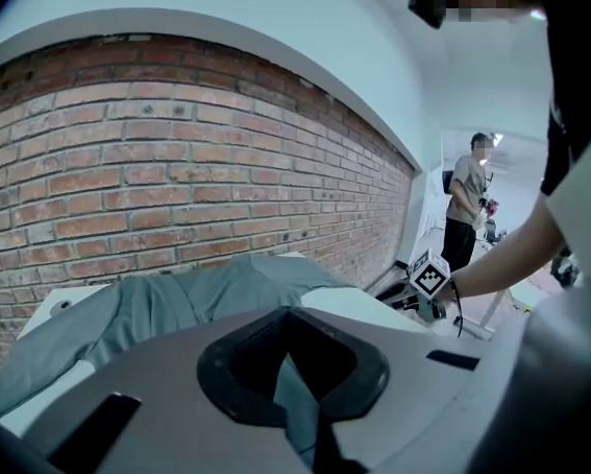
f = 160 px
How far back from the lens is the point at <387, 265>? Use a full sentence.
The point at <387, 265> sits 190.3 centimetres from the camera.

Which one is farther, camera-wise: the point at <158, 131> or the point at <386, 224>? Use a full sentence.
Out of the point at <158, 131> and the point at <386, 224>, the one further from the camera is the point at <386, 224>.

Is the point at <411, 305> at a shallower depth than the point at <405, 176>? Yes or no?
yes

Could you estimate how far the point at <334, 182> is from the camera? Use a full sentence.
Relative to the camera, the point at <334, 182> sits at a depth of 75.8 centimetres.

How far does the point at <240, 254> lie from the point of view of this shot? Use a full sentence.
In camera coordinates, the point at <240, 254> has a depth of 53.7 centimetres.

